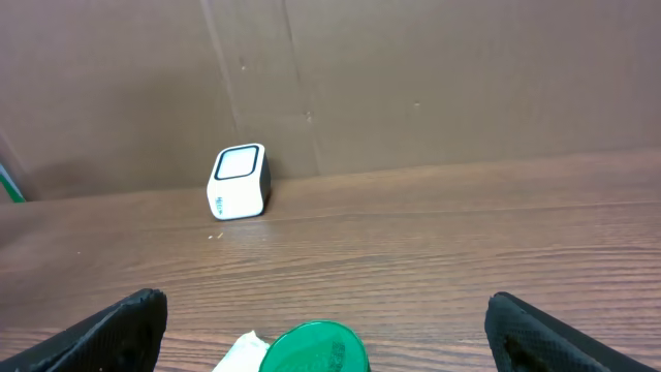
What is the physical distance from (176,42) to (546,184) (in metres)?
0.655

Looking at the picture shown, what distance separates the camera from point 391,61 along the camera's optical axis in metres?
0.540

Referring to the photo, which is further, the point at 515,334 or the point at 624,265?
the point at 624,265

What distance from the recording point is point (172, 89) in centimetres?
64.5

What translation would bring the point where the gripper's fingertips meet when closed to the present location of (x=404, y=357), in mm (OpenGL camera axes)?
(65, -110, -185)

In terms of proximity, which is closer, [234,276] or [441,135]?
[234,276]

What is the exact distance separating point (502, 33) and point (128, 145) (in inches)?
29.46

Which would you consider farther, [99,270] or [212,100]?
[212,100]

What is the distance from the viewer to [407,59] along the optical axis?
535 millimetres

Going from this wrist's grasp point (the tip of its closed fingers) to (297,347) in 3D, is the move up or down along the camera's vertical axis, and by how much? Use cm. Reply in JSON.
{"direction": "down", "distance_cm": 6.6}

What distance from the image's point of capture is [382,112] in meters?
0.582

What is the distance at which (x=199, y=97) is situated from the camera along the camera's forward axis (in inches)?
25.24

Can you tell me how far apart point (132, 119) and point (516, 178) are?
736 mm

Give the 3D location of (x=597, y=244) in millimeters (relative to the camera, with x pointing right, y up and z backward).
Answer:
(290, -64, -356)

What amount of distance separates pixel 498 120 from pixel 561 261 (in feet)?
0.921

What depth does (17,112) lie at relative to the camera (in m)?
0.755

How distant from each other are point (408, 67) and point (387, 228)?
268 millimetres

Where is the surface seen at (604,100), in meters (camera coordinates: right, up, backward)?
(0.422, 0.128, -0.505)

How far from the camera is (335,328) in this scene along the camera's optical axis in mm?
216

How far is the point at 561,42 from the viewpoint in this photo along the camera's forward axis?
1.581ft

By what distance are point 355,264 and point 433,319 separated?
115 mm

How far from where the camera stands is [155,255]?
0.497 m

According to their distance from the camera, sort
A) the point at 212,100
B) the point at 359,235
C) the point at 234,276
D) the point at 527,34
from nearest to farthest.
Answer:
the point at 234,276 → the point at 359,235 → the point at 527,34 → the point at 212,100

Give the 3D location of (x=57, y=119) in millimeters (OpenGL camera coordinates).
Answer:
(-603, 146, -740)

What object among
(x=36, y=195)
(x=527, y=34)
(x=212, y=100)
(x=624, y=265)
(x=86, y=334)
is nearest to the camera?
(x=86, y=334)

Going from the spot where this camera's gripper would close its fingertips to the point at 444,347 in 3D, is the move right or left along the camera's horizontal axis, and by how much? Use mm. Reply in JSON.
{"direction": "right", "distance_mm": 99}

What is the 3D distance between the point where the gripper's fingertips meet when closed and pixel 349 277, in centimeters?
29.4
